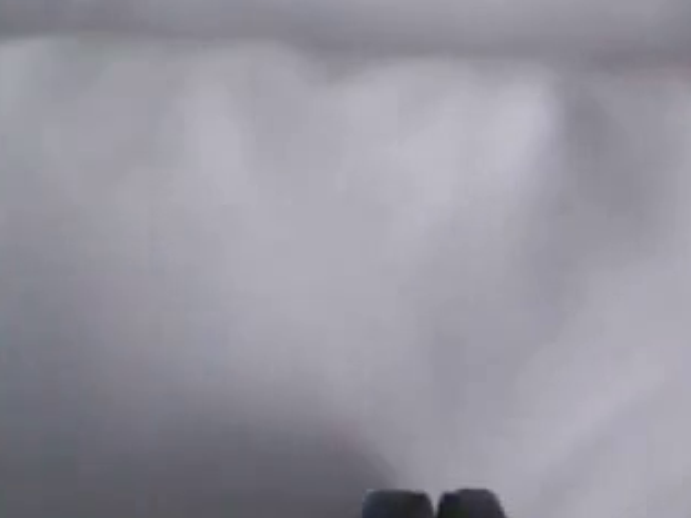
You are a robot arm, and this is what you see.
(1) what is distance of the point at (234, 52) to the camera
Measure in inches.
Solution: 6.2 inches
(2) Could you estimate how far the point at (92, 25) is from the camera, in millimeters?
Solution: 171 millimeters
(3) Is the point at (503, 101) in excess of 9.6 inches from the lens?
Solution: No
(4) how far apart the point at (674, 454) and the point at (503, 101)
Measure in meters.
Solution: 0.057 meters
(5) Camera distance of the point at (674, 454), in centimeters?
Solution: 15.4 centimeters
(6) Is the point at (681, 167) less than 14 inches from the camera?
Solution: Yes
